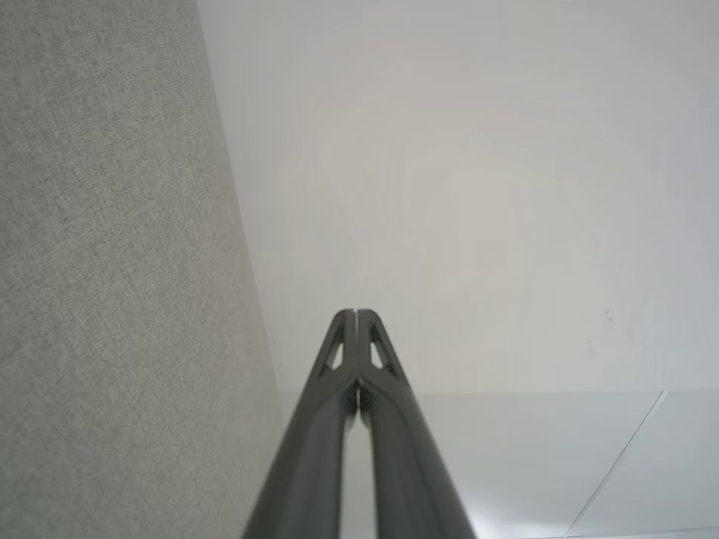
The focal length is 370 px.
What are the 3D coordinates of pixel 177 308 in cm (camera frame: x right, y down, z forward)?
(-12.8, 2.7, 25.9)

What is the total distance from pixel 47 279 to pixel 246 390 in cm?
28.3

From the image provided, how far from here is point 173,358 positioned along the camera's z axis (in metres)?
0.254

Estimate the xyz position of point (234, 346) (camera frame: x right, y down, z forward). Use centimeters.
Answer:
(-12.4, 7.6, 36.9)

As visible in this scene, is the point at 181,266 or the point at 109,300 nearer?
the point at 109,300

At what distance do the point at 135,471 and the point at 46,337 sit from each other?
10.8cm

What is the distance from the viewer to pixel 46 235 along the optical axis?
155mm

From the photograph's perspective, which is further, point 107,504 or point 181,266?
point 181,266

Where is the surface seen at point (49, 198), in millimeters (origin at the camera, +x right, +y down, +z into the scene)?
(-135, -31, 157)

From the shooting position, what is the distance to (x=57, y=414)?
16.2 cm

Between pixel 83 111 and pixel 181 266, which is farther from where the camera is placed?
pixel 181 266

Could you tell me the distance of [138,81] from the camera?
0.218 m

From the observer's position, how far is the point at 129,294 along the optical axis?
208 millimetres

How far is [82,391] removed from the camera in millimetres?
177

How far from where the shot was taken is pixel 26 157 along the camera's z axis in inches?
5.70

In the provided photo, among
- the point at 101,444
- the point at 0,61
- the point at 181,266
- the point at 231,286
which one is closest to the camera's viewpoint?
the point at 0,61

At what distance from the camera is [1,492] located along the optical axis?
0.450 feet

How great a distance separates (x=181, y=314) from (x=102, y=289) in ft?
0.262

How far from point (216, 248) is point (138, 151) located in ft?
0.408

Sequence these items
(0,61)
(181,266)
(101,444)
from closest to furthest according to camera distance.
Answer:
(0,61)
(101,444)
(181,266)

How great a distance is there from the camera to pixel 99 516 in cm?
18.9

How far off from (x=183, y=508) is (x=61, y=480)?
5.14 inches

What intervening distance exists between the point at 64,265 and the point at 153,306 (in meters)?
0.072
